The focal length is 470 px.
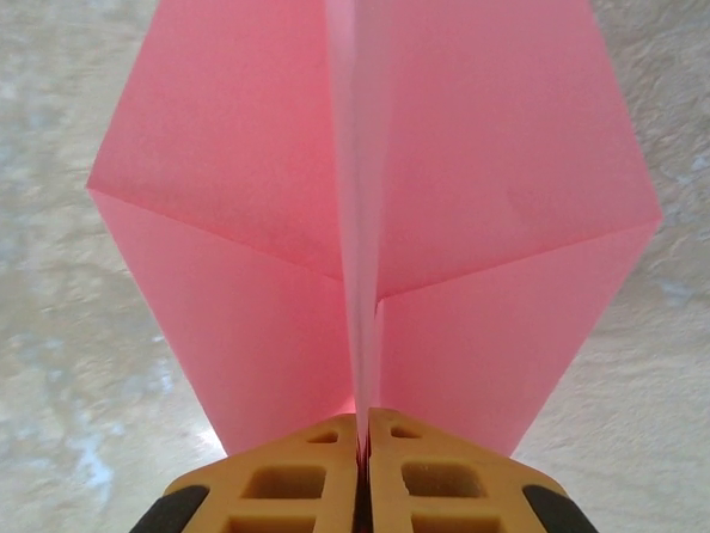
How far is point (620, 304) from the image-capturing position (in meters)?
0.111

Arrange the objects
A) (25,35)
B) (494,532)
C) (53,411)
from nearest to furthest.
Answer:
(494,532), (25,35), (53,411)

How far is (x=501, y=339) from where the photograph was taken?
3.97 inches

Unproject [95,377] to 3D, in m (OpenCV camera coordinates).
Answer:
(-0.079, 0.034, 0.144)

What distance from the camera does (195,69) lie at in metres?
0.120

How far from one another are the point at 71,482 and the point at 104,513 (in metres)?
0.015

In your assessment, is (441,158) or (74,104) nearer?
(441,158)

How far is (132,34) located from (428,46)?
0.080 m

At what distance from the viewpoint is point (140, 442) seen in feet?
0.477

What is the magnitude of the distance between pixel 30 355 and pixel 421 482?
0.134 metres

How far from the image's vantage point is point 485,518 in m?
0.058

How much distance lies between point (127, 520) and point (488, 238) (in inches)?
5.68

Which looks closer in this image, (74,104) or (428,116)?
(428,116)

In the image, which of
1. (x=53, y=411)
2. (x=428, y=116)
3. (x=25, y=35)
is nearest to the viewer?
(x=428, y=116)

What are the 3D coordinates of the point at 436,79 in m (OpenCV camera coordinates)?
(0.016, -0.037, 0.093)

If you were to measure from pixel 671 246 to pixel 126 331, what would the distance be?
0.146m

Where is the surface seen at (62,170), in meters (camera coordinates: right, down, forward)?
(-0.083, -0.027, 0.133)

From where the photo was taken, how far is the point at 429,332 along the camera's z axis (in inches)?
4.05

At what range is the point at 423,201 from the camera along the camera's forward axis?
9.8 cm

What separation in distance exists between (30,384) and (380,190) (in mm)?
130

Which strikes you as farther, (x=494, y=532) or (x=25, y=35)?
(x=25, y=35)

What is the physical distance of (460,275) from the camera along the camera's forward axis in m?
0.100

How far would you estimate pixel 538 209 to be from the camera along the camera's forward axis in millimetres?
94
